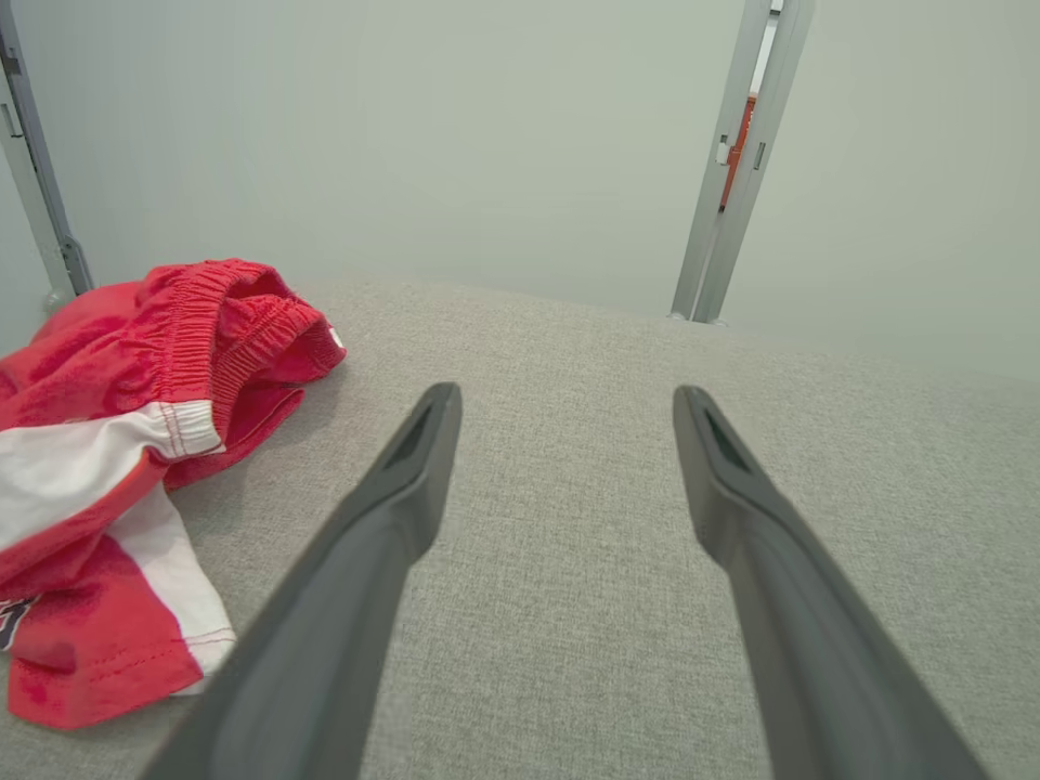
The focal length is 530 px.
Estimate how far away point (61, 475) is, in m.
0.17
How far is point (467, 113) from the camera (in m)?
0.71
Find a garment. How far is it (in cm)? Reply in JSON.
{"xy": [147, 391], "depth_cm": 19.9}
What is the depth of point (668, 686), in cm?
19.7
